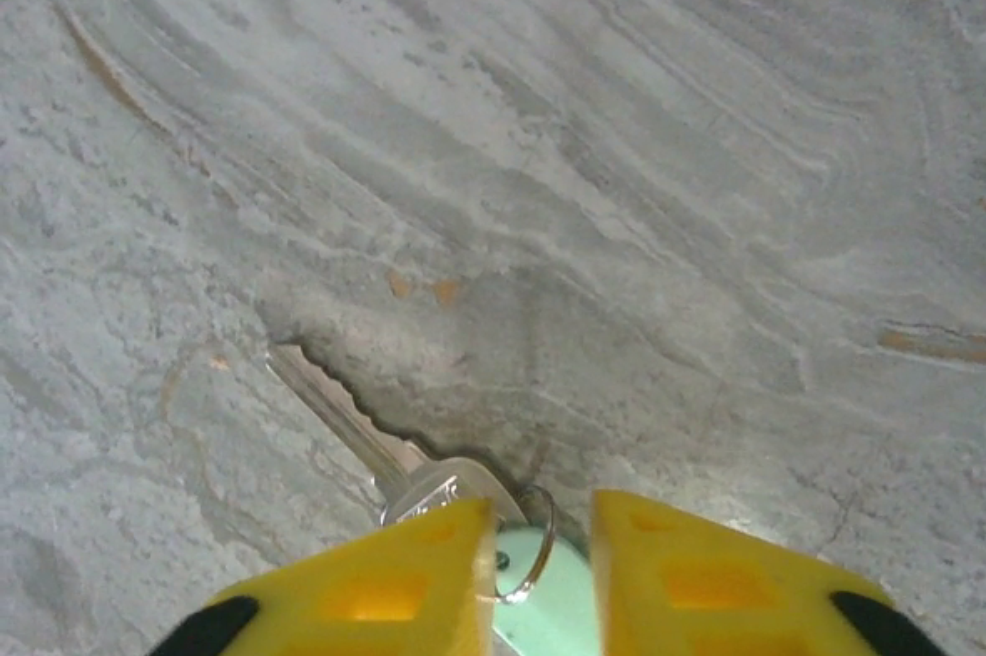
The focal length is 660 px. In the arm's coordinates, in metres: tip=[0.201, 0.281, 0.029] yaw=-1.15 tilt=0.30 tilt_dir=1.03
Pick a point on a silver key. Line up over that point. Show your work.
Silver key: at (418, 483)
Where the gripper would land: (559, 477)
Offset right in the image ~ -0.024 m
Offset up in the image ~ -0.002 m
Image right, in the arm's axes = (cos(yaw), sin(yaw)) = (cos(-1.15), sin(-1.15)) = (0.408, -0.913)
Image up, in the arm's axes = (-sin(yaw), cos(yaw)) = (0.913, 0.408)
Move = offset right * image right + offset up * image up = -0.024 * (0.408, -0.913) + (-0.002) * (0.913, 0.408) = (-0.012, 0.021) m
Goal = tip + move = (0.201, 0.281) + (-0.012, 0.021) = (0.189, 0.302) m
Distance to move = sqrt((-0.012)**2 + 0.021**2) = 0.024 m
Lined up before the move (within 0.02 m)? 0.024 >= 0.02, so no
